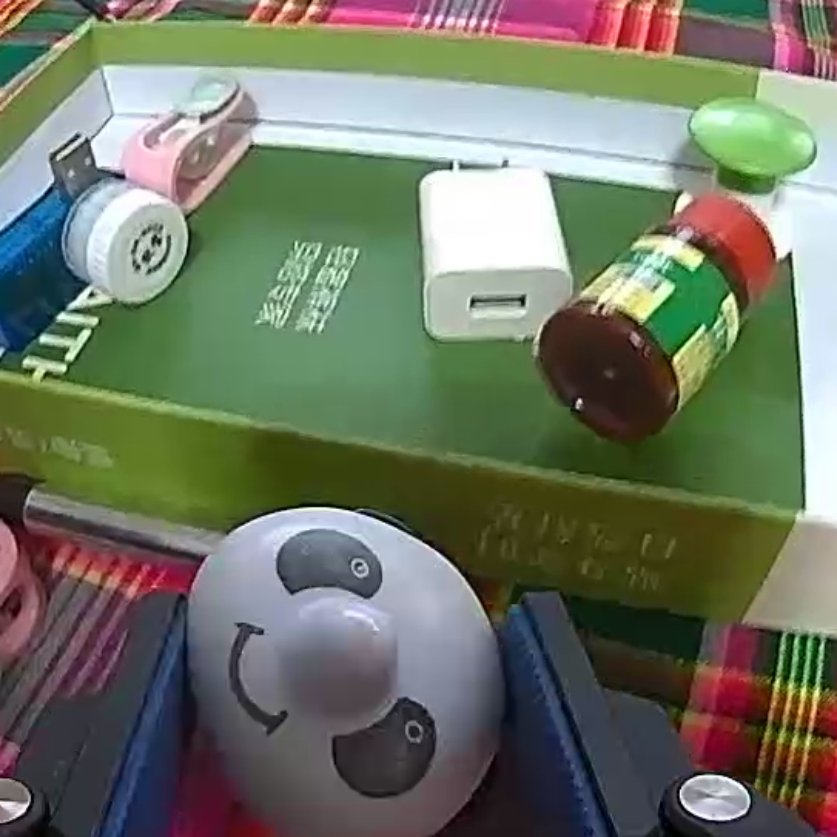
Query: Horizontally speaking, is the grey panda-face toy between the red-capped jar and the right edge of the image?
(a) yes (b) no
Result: b
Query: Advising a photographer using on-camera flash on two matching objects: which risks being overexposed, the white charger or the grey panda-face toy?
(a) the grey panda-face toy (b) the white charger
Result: a
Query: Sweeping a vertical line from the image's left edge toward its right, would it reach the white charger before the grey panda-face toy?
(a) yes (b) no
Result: b
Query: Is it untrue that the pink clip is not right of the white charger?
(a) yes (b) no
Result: b
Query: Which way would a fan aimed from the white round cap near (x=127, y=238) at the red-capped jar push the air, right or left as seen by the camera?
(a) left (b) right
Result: b
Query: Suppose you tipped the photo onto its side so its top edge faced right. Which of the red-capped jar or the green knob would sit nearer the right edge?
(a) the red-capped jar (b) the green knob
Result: b
